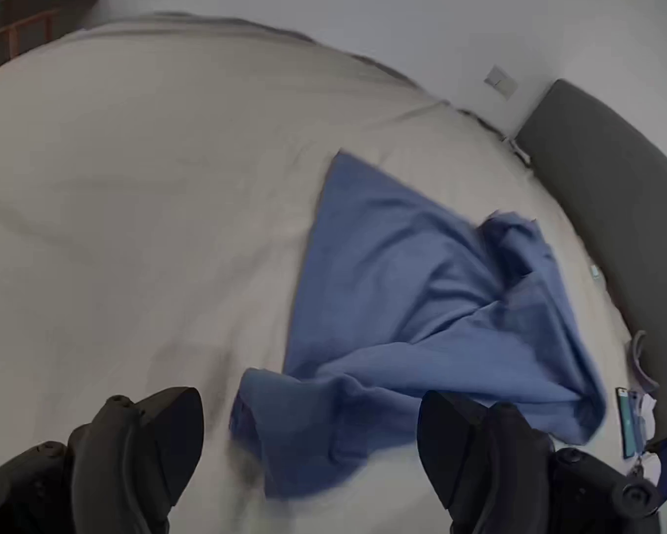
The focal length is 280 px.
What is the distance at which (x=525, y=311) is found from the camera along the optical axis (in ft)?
0.82

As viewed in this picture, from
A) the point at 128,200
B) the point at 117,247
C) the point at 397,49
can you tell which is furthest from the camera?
the point at 397,49

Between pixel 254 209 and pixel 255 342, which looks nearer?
pixel 255 342

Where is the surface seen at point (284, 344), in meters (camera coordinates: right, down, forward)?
(-0.031, 0.051, 0.176)

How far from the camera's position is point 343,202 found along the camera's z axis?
281 mm

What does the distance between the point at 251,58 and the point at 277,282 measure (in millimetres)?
603

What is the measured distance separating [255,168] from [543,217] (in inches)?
30.45

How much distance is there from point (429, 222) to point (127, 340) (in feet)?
1.01

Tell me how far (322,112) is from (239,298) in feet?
1.23

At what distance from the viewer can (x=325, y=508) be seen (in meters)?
0.12

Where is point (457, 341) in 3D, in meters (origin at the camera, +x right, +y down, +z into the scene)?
(0.111, 0.066, 0.228)

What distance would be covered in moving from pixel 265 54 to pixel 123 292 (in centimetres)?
70.6

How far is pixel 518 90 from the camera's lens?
3.398 ft

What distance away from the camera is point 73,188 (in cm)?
16.8

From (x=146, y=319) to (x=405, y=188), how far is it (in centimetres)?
31.2

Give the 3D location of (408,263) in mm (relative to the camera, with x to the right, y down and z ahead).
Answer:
(70, -3, 258)

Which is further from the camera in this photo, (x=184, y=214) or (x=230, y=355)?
(x=184, y=214)

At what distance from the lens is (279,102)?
0.40 meters

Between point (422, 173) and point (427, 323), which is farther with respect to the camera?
point (422, 173)

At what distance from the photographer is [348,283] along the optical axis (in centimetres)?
22.2

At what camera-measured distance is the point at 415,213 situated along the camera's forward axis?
1.010 ft

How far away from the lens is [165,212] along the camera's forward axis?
0.20m

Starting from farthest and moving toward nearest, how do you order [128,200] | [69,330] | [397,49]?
[397,49]
[128,200]
[69,330]
